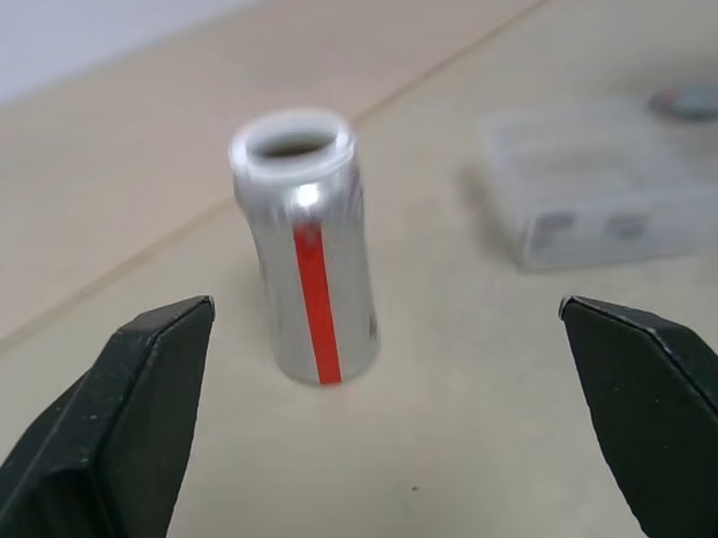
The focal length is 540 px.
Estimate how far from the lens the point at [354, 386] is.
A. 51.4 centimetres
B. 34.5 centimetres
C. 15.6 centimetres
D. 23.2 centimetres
D
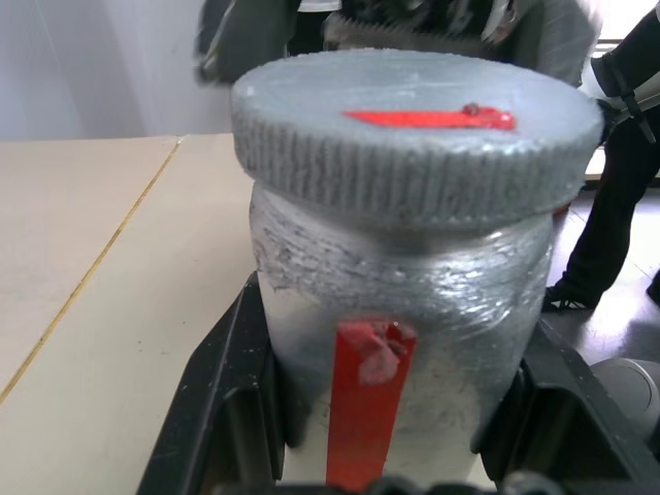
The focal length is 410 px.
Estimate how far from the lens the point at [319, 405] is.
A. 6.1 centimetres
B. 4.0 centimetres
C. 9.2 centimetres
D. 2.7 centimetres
A
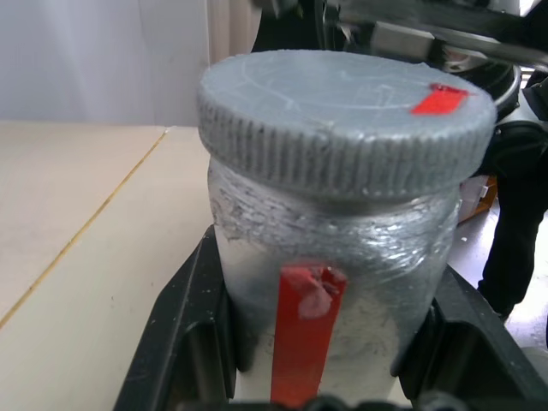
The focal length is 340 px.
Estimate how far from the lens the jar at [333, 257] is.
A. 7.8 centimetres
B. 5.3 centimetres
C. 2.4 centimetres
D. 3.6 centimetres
B
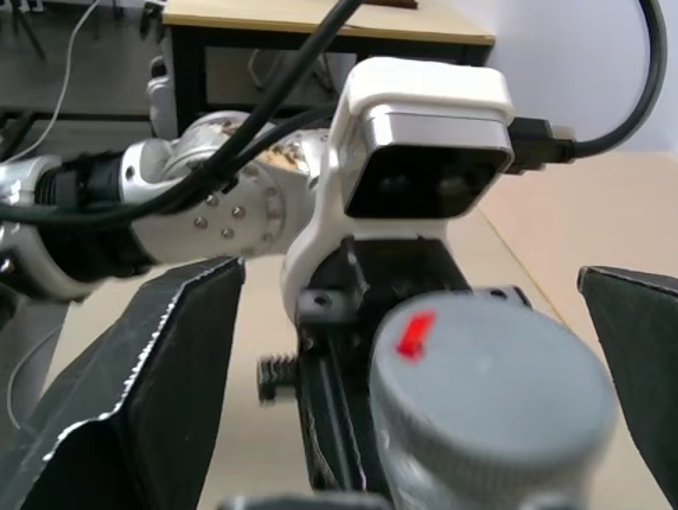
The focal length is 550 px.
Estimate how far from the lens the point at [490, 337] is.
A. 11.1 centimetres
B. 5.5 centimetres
A
